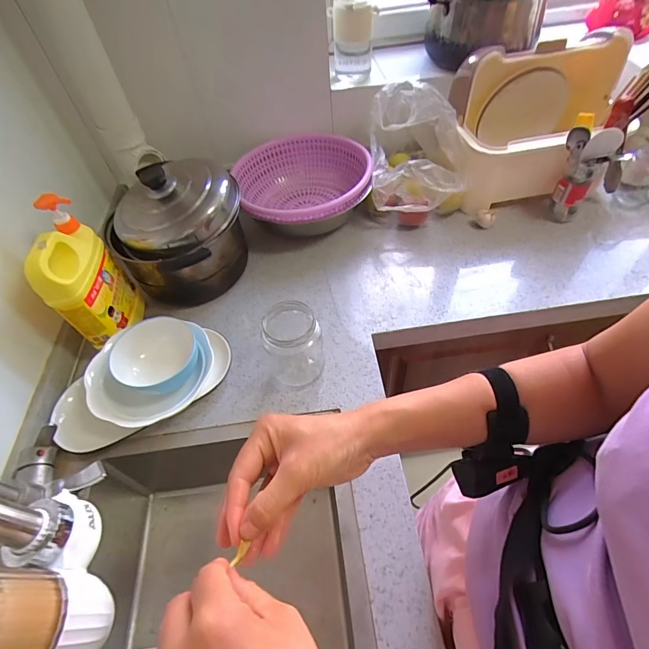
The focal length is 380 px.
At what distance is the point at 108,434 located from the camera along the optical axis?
1.947 ft

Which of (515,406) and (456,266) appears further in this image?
(456,266)

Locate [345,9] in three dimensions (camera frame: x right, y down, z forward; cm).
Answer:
(4.7, -69.7, 84.7)

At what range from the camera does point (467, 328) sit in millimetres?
695

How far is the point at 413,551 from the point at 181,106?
43.34 inches

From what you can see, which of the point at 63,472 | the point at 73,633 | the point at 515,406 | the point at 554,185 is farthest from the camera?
the point at 554,185

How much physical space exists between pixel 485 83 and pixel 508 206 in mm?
262

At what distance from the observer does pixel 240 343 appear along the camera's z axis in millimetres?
689

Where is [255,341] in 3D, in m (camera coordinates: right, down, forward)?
(-0.123, 0.031, 0.686)

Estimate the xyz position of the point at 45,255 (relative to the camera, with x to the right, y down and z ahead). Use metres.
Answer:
(-0.390, -0.096, 0.535)

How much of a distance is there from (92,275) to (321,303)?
15.04 inches

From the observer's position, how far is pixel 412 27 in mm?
1050

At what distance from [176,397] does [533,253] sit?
735 millimetres

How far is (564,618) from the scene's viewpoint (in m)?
0.252

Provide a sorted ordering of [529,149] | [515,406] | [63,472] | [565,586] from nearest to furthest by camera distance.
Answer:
[565,586] → [515,406] → [63,472] → [529,149]

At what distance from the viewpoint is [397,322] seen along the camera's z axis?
690mm

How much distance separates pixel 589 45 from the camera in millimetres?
779

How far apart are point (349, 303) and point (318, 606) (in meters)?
0.497

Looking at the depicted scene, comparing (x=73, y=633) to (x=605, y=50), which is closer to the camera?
(x=73, y=633)

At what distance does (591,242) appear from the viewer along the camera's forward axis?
2.681ft

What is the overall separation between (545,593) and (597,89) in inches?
39.01

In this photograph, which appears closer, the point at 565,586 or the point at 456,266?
the point at 565,586

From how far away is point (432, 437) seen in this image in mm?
322
